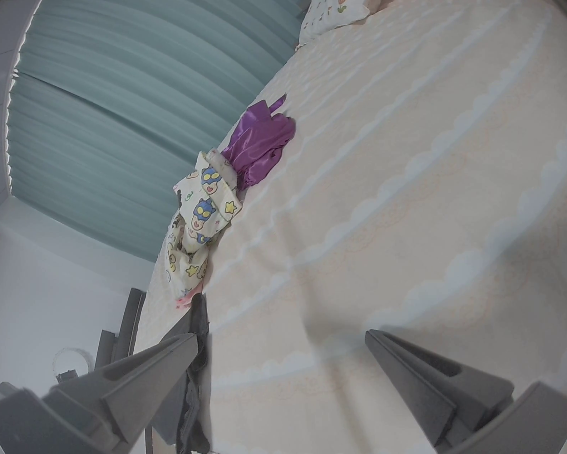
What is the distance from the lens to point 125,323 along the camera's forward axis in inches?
60.89

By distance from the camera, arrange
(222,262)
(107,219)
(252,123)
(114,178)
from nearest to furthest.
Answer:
(222,262) < (252,123) < (114,178) < (107,219)

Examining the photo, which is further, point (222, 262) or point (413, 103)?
point (222, 262)

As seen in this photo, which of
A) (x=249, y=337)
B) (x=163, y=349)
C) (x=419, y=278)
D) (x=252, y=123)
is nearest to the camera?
(x=163, y=349)

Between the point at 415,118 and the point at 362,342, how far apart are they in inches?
7.28

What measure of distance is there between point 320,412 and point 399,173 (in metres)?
0.178

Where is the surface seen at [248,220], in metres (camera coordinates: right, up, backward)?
(-0.053, 0.010, -0.278)

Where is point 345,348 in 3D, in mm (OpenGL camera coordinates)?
(40, -76, -99)

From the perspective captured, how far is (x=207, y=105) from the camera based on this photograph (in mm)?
1243

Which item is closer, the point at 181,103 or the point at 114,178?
the point at 181,103

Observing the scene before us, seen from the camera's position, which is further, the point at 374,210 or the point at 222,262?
the point at 222,262

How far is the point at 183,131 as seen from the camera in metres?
1.332

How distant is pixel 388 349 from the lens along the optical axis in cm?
6.4

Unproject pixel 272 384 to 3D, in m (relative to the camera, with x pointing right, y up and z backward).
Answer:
(-0.008, -0.128, -0.120)

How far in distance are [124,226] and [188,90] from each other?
1681 millimetres

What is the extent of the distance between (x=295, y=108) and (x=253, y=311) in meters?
0.385

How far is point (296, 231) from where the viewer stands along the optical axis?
0.187 m

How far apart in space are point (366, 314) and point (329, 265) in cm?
4.8

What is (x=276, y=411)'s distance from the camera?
104 millimetres

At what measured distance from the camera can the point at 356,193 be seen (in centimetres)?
15.1

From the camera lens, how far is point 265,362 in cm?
13.7

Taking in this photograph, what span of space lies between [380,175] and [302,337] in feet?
0.464

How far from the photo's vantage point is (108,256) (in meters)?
1.802
